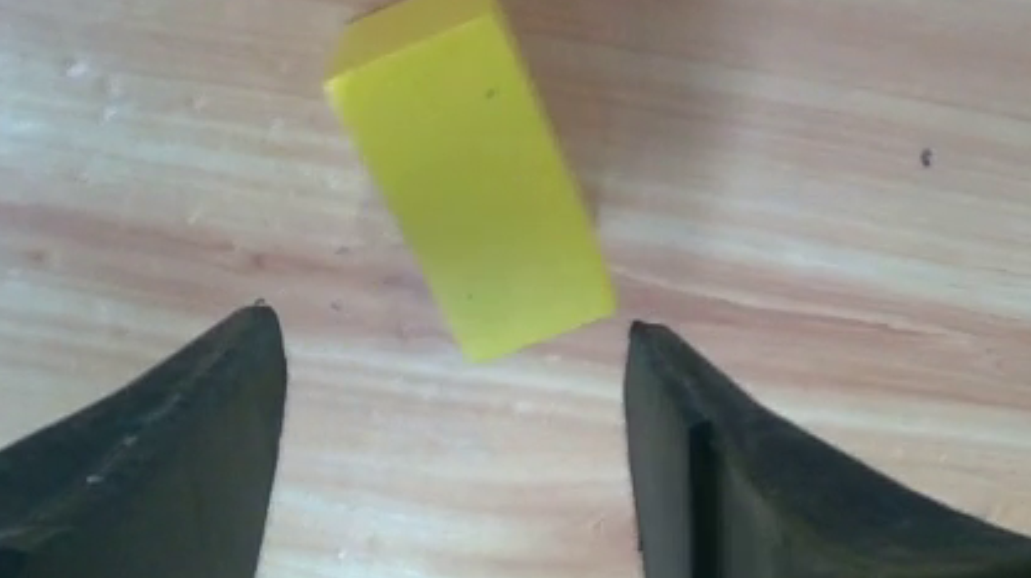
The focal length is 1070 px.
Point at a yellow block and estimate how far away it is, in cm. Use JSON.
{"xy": [433, 92], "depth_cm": 13.9}
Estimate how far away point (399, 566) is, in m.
0.21
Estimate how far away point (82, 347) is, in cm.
18.4
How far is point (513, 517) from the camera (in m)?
0.21
